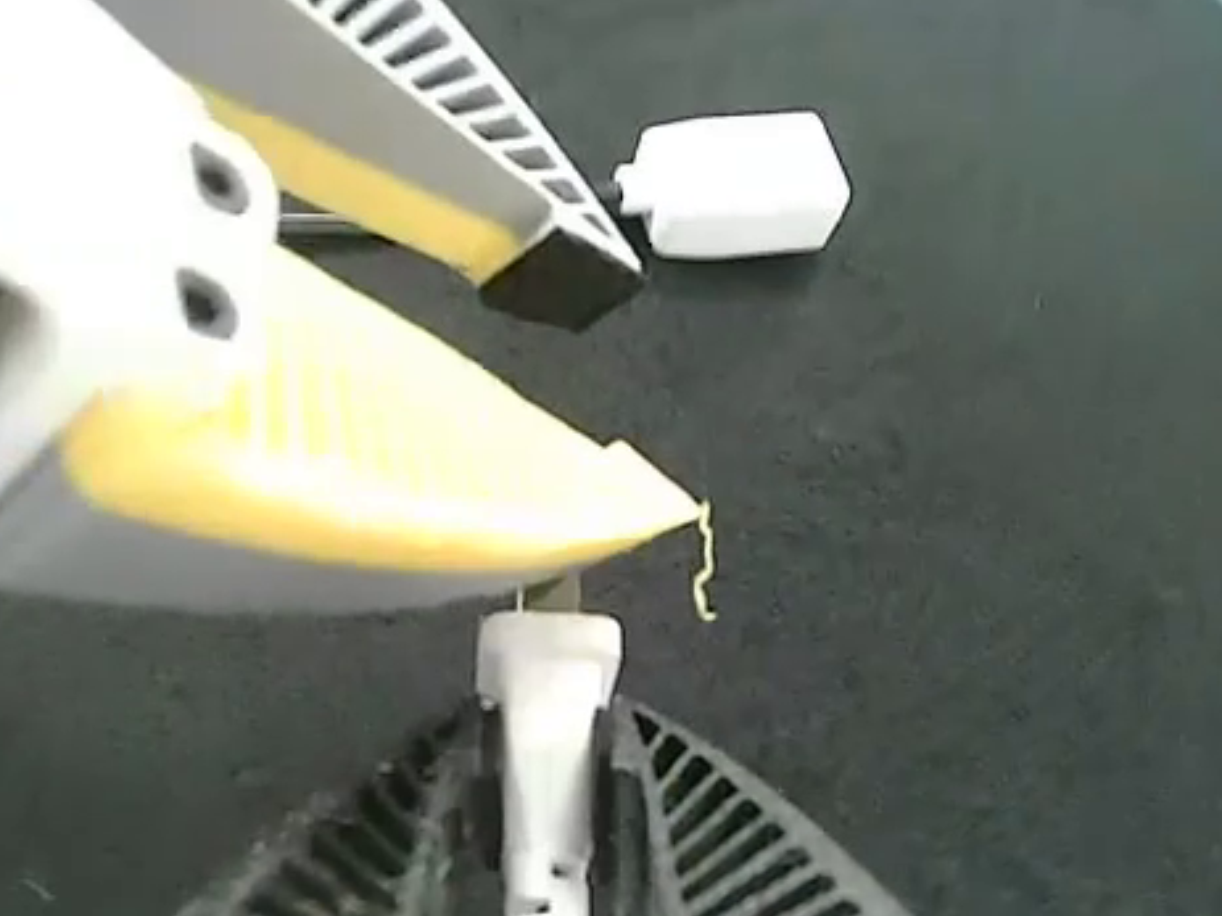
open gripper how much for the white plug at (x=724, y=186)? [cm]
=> I'd say 3.3cm.
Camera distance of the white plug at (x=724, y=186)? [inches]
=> Around 11.2in.
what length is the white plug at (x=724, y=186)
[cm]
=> Around 5.4cm, longest side.
